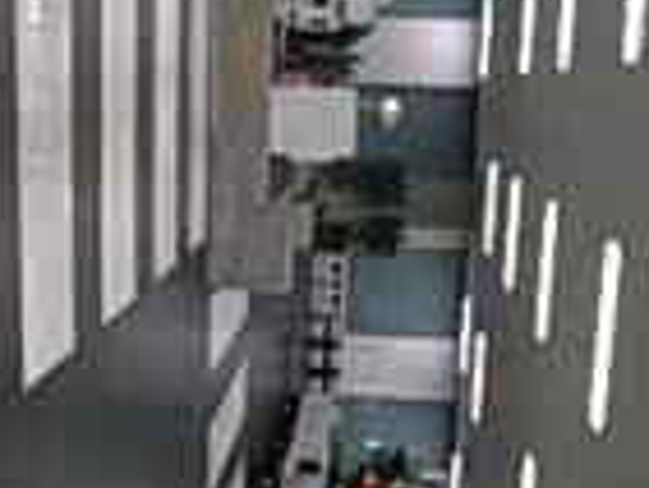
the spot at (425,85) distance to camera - 521.7 in.
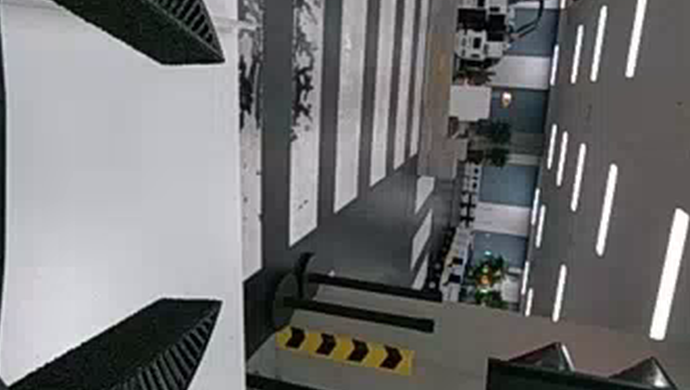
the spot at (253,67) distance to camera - 81.9 in.
